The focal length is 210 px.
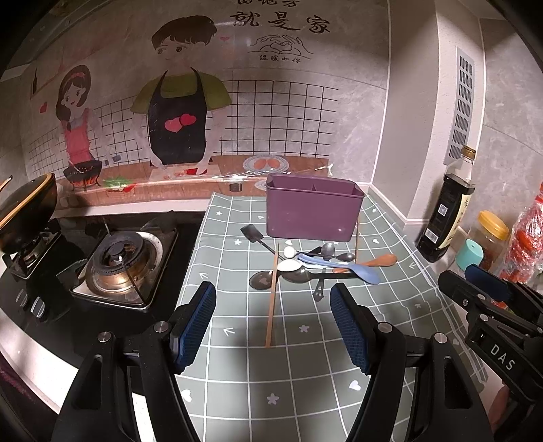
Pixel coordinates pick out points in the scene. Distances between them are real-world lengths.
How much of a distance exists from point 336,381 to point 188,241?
35.6cm

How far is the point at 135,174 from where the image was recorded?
1.626 feet

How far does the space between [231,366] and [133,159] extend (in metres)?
0.562

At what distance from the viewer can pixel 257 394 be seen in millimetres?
182

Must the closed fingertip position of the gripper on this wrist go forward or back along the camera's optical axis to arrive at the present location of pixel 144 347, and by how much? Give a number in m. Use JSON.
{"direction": "back", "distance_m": 0.073}

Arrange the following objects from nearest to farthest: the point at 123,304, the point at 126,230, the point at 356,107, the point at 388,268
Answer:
1. the point at 123,304
2. the point at 388,268
3. the point at 126,230
4. the point at 356,107

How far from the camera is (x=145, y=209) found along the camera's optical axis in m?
0.496

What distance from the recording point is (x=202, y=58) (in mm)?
347

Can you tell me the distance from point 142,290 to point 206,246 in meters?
0.147

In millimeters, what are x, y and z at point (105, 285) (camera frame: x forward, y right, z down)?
(270, -291, 98)

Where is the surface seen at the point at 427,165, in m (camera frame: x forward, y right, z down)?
(0.333, 0.327, -0.134)

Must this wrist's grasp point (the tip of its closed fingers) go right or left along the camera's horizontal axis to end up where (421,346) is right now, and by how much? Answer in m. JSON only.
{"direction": "right", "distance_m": 0.062}

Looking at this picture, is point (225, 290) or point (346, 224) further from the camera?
point (346, 224)

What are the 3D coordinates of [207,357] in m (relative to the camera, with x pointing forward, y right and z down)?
(0.215, -0.080, 0.159)

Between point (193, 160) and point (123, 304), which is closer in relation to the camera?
point (123, 304)

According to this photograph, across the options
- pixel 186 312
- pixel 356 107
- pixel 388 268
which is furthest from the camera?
pixel 356 107

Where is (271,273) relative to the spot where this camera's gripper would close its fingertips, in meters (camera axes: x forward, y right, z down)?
(0.213, 0.000, 0.039)

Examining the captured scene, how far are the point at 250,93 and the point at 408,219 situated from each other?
47.2 centimetres

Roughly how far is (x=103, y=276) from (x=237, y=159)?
40.9 cm

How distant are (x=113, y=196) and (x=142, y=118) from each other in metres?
0.263

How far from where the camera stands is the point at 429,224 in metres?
0.360

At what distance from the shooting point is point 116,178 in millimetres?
492

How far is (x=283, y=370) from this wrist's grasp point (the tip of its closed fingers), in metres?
0.156

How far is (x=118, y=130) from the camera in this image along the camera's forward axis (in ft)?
1.356

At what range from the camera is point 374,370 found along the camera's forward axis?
0.053m

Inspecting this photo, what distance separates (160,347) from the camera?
5.9 cm

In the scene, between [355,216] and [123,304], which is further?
[355,216]
